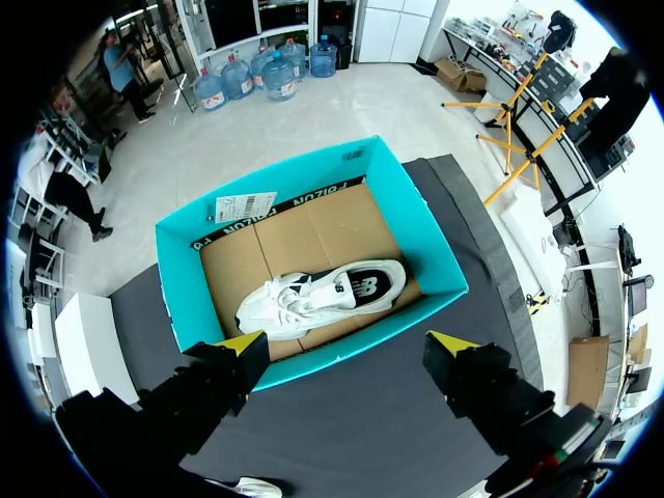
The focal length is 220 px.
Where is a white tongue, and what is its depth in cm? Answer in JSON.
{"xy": [333, 295], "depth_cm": 30.2}
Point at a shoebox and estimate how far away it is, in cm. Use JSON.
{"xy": [335, 206], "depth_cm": 44.2}
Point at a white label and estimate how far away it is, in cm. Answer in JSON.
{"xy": [250, 204], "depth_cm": 34.9}
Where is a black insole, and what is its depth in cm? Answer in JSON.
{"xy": [369, 284], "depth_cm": 36.4}
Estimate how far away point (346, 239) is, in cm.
42.8
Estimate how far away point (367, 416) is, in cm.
34.5
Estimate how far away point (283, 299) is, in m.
0.312
